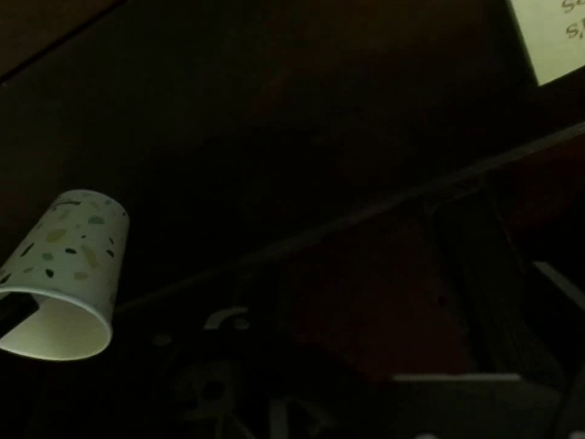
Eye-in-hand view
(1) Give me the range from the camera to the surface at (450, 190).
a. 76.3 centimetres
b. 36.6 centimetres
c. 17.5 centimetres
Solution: b
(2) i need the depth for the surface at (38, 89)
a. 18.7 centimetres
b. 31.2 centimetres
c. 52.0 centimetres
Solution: b
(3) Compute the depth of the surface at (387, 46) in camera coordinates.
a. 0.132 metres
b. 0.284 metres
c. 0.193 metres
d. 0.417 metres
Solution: b
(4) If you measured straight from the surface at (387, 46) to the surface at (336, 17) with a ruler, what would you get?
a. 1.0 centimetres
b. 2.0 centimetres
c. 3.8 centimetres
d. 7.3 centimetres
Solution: c
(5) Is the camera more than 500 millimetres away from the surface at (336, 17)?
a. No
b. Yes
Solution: a
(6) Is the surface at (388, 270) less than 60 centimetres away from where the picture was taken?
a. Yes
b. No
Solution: a
